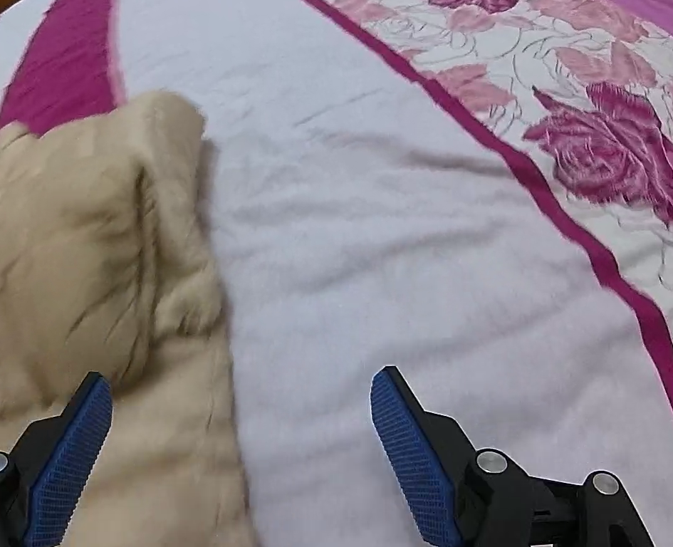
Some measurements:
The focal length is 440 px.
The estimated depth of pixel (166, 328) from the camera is 18.0 cm.
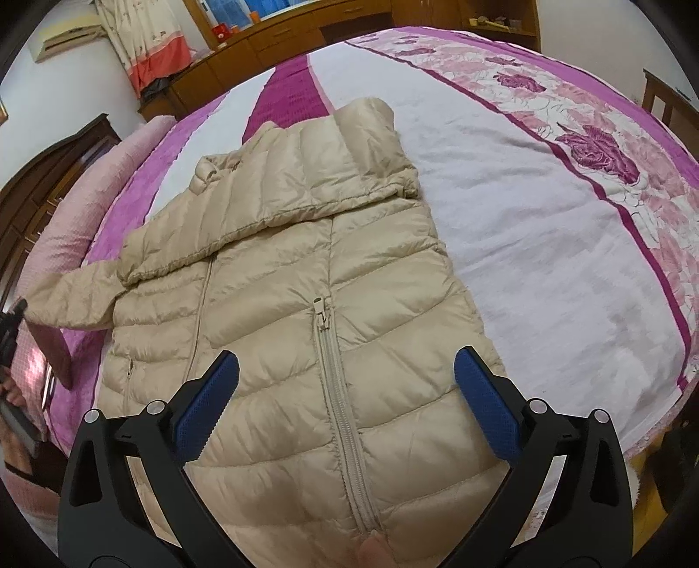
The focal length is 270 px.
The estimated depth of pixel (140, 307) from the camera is 26.8 cm.
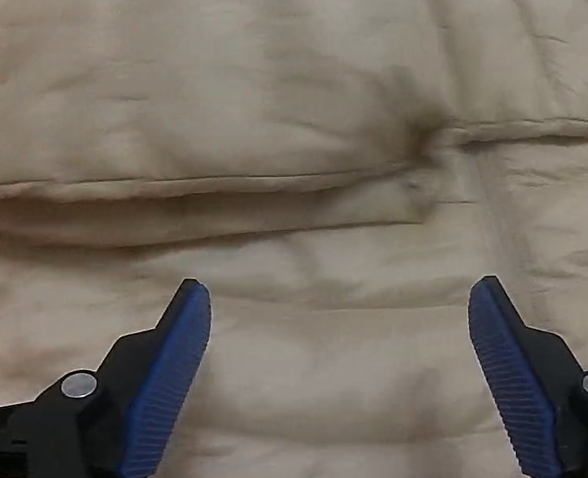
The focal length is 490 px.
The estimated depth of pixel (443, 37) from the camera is 20.3 cm.
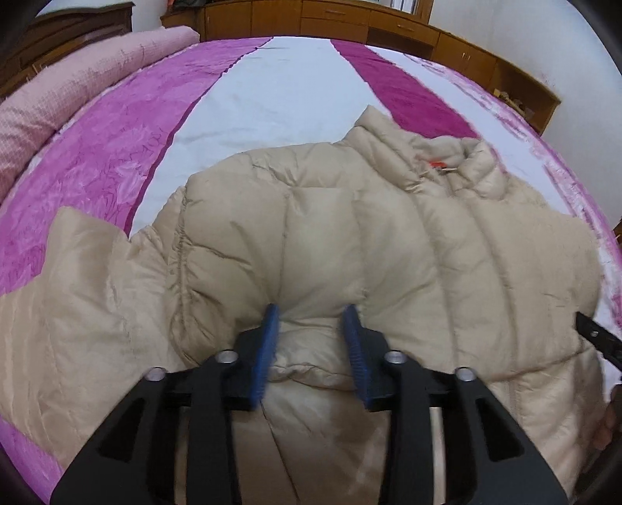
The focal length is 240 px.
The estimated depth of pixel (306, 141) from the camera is 22.9 cm.
